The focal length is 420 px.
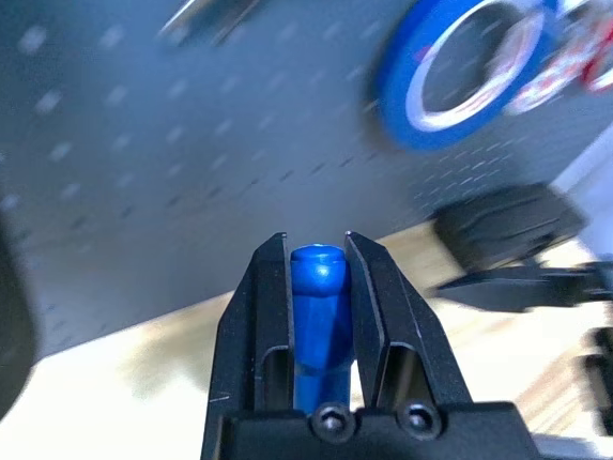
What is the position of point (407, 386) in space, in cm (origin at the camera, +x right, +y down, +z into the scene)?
(2.1, 3.2, 8.5)

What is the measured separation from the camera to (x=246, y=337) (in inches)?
3.44

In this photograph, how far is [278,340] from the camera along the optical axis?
0.083 metres

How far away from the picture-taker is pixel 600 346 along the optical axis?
7.48 inches

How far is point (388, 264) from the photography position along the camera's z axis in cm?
10.9

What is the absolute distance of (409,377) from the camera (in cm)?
8.5

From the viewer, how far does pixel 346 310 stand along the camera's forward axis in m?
0.117

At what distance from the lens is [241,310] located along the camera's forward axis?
0.095 metres

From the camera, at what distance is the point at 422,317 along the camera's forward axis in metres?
0.091

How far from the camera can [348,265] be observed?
11.9cm

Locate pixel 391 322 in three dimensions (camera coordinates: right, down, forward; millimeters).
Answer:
(18, 19, 88)
